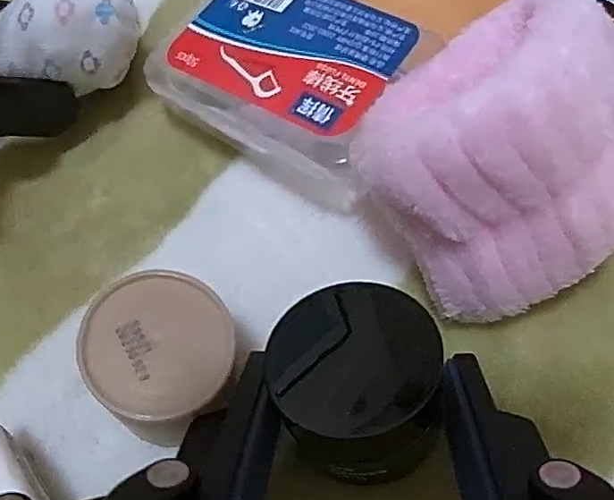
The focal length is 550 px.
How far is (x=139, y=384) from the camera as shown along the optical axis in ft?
0.35

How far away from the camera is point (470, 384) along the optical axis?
9.5cm

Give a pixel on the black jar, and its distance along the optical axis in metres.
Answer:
(356, 386), 0.095 metres

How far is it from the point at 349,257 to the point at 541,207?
5.5 cm

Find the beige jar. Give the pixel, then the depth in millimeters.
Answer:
[159, 351], 109 millimeters

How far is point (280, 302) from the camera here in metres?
0.14

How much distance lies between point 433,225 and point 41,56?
125 millimetres

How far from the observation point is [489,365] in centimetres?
11.9

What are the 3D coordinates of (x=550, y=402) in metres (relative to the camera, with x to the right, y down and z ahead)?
(0.054, 0.035, 0.112)

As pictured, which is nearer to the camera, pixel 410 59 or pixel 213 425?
pixel 213 425

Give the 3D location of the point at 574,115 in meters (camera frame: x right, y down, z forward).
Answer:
(0.049, -0.025, 0.092)

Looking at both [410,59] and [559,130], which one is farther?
[410,59]

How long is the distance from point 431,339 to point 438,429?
0.02m

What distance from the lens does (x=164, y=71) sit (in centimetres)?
15.2

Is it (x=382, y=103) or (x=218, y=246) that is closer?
(x=382, y=103)

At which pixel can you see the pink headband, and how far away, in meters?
(515, 176), 0.095 meters

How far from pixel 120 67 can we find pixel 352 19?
0.244 feet

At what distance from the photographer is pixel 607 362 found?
113 millimetres

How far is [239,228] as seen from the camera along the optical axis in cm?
15.0

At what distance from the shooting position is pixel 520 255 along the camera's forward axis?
0.10 metres
